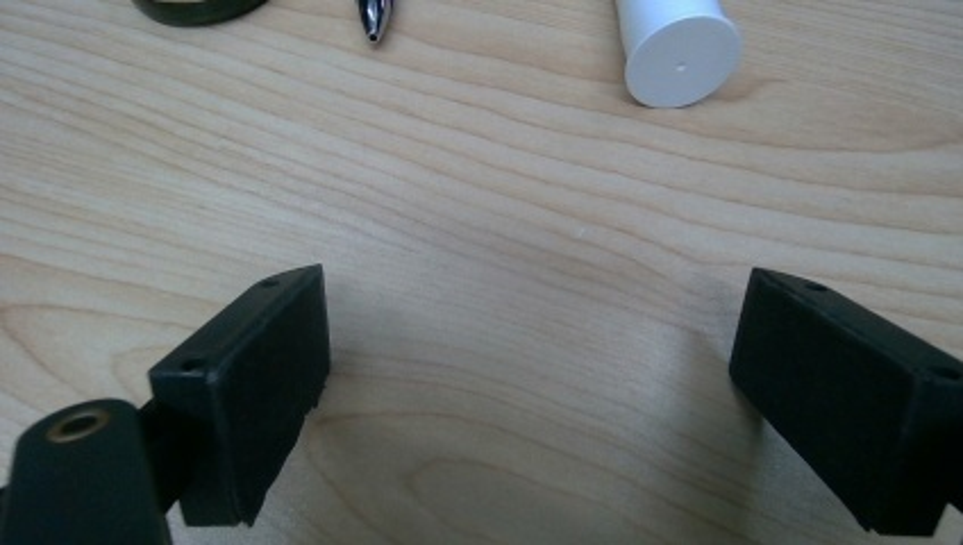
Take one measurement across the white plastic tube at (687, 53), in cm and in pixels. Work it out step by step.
True span ≈ 2.7 cm
Edge pixels: (625, 53), (739, 53)
Span in pixels = 739 − 625 = 114 px
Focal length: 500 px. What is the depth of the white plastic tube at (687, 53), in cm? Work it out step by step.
Distance = focal length × true span / span in pixels = 500 × 2.7 / 114 = 11.8 cm
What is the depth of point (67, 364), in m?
0.101
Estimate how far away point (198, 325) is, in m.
0.105
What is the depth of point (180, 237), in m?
0.115
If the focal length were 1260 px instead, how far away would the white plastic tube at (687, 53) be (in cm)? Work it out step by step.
Distance = focal length × true span / span in pixels = 1260 × 2.7 / 114 = 29.8 cm
